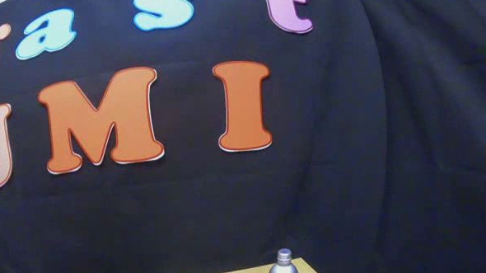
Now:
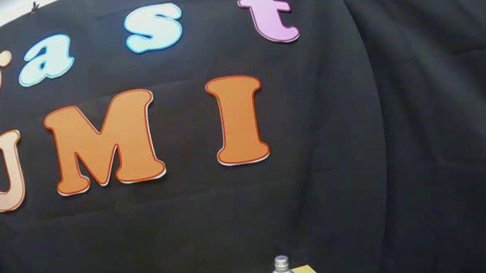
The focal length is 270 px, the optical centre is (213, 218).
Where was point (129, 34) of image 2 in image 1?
[138, 11]
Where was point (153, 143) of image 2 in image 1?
[153, 124]
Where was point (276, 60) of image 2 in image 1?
[287, 50]
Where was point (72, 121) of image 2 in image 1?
[68, 96]
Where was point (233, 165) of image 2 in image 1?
[234, 151]
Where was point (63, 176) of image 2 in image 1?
[54, 154]
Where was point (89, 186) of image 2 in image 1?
[81, 165]
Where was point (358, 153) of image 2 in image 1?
[360, 150]
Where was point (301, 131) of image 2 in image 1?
[306, 123]
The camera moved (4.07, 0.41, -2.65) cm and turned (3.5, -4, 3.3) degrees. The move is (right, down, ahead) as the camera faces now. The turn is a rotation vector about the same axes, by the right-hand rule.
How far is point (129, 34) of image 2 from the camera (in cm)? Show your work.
In image 1: (138, 11)
Lens distortion: too large to triangulate
Depth: about 59.9 cm
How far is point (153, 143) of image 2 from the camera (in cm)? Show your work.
In image 1: (153, 124)
Lens distortion: too large to triangulate
Depth: about 71.9 cm
